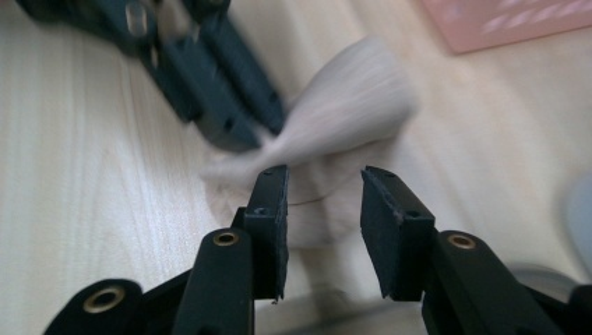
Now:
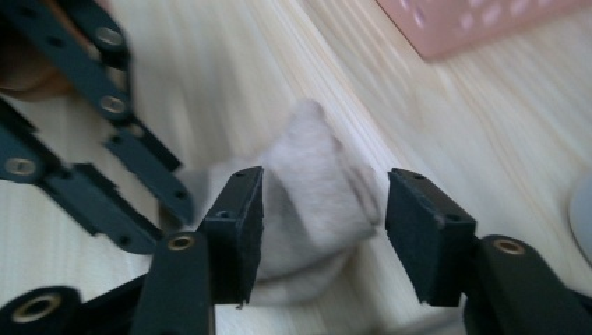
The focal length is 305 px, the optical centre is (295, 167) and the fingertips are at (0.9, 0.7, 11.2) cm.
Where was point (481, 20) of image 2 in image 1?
[509, 25]
